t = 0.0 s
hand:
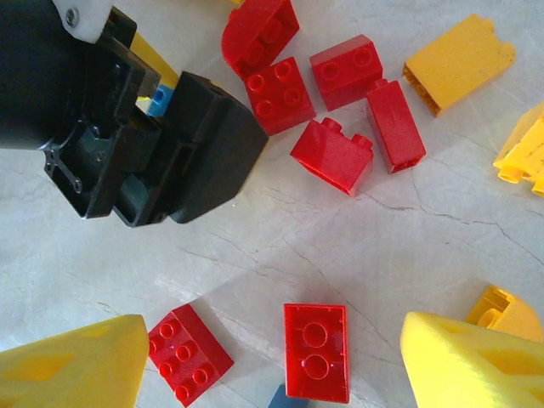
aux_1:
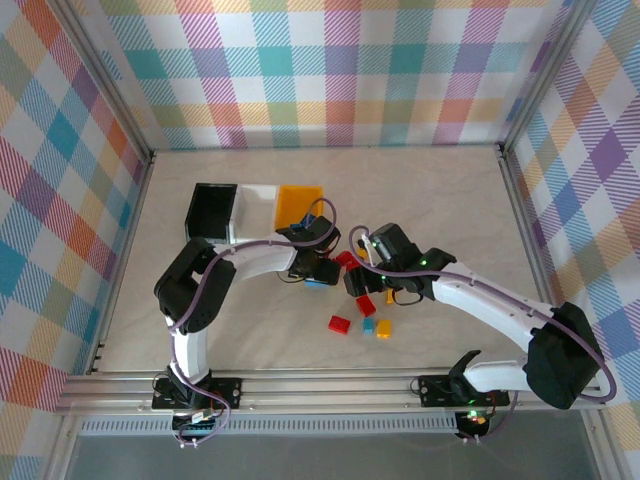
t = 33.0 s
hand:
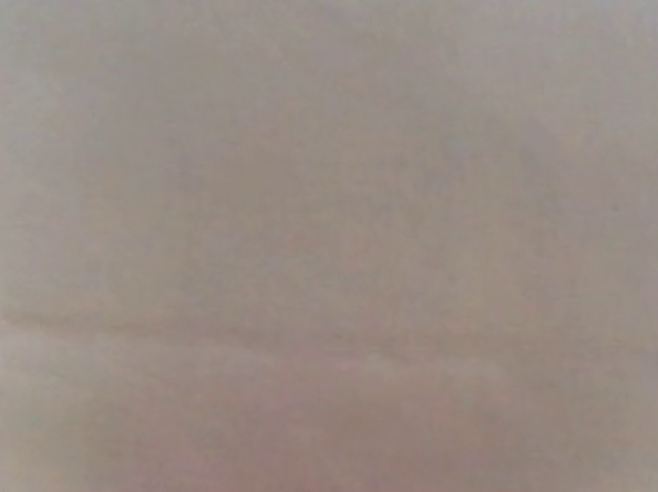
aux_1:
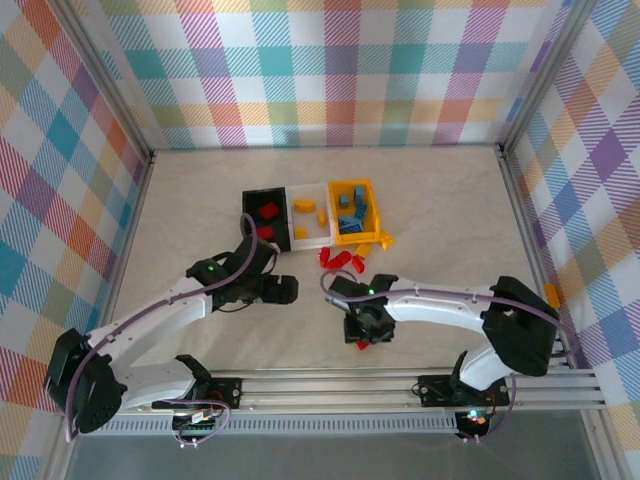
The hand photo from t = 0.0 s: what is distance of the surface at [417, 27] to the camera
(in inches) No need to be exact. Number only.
7
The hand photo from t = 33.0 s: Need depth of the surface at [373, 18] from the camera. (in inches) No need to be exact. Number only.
4
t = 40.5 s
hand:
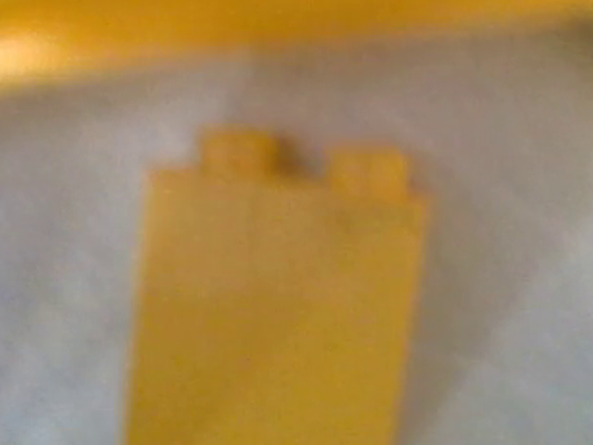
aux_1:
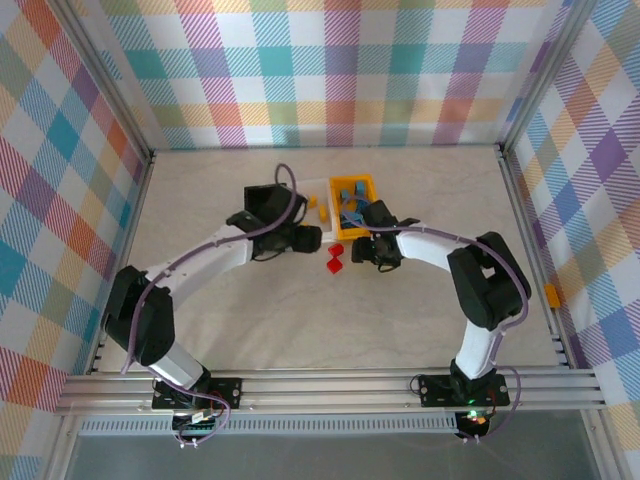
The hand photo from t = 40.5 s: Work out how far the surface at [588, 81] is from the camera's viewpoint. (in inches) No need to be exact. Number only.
3
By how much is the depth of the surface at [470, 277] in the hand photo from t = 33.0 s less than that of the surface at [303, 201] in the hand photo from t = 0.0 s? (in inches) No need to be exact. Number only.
4
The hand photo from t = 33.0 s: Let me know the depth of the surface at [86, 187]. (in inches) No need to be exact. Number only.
4
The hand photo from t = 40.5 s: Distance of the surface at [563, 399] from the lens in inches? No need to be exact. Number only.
4
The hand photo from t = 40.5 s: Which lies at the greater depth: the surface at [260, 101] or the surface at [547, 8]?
surface at [260, 101]
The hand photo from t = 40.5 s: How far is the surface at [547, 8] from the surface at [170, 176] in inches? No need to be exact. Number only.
2
